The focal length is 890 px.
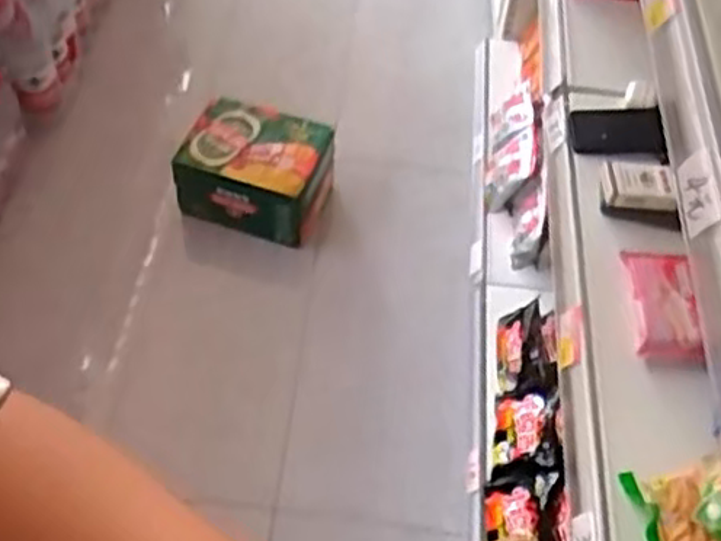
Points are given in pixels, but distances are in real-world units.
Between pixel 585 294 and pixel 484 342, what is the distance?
54.0 cm

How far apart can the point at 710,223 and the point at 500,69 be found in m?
1.427

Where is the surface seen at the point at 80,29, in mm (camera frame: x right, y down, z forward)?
(-640, -553, 1981)

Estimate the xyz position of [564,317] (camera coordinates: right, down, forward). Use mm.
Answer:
(240, 52, 1060)

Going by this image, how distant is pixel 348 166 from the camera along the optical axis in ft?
6.656

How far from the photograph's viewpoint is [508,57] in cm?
197.2

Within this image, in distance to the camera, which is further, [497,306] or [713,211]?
[497,306]

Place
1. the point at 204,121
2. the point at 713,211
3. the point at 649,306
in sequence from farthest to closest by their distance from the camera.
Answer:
the point at 204,121 → the point at 649,306 → the point at 713,211

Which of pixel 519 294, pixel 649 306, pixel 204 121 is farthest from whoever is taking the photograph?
pixel 204 121

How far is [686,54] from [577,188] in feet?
1.365

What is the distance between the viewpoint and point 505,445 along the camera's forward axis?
142.2cm

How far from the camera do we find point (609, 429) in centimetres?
96.1

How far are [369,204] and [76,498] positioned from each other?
5.398ft

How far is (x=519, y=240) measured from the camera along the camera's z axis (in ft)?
5.319

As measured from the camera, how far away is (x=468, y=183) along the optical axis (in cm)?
183.0

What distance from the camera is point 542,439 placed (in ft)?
4.489

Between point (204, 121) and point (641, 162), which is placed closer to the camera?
point (641, 162)

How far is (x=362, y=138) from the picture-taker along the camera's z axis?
82.68 inches

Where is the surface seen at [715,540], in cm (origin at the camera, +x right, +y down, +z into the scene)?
(32.2, 24.1, 83.8)

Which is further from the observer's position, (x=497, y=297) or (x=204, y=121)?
(x=204, y=121)

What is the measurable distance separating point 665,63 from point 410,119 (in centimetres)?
130.5

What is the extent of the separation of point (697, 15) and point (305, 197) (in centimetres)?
101.9

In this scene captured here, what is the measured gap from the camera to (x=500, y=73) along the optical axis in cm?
200.5
